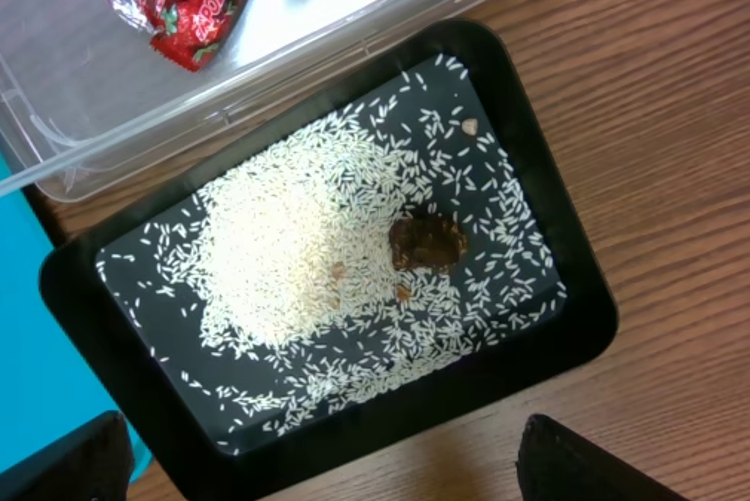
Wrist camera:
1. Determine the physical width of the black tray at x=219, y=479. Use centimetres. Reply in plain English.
About 27.3cm.
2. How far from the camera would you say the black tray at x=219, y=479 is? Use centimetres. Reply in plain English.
31.7cm from the camera.
